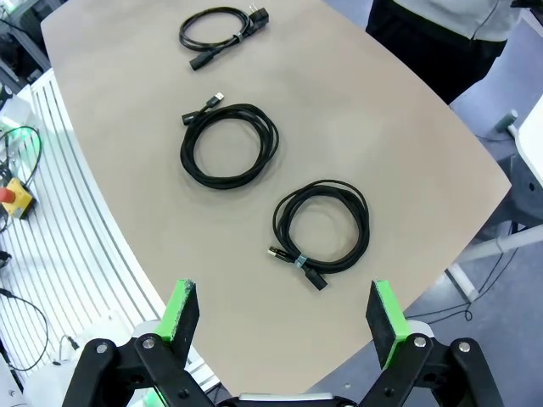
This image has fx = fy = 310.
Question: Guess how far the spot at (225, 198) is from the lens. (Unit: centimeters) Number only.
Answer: 45.8

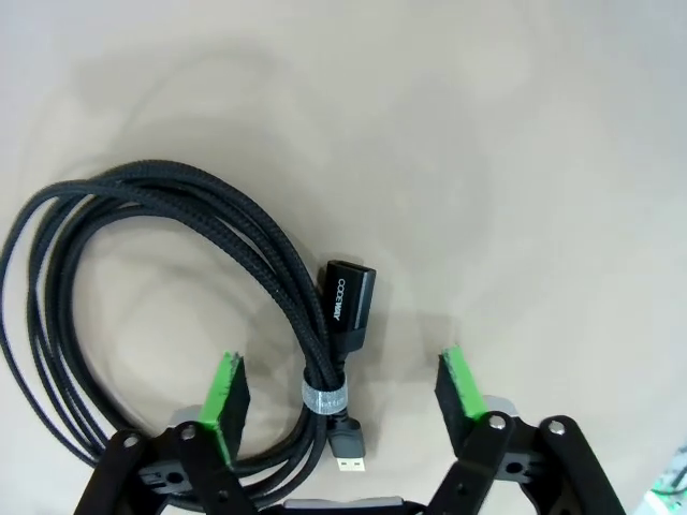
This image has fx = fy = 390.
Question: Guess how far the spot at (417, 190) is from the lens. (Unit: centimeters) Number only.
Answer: 13.3

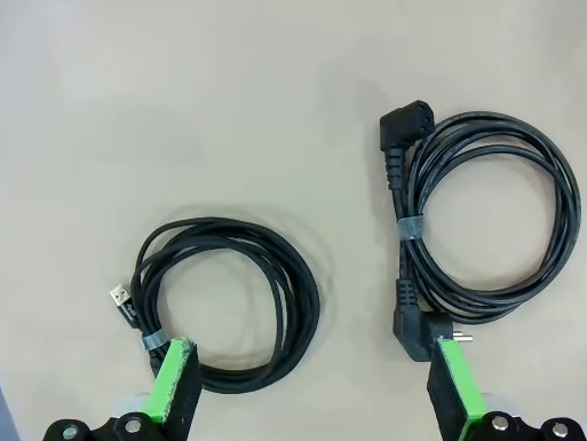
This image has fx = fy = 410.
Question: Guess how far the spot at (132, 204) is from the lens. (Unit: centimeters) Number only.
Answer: 29.1

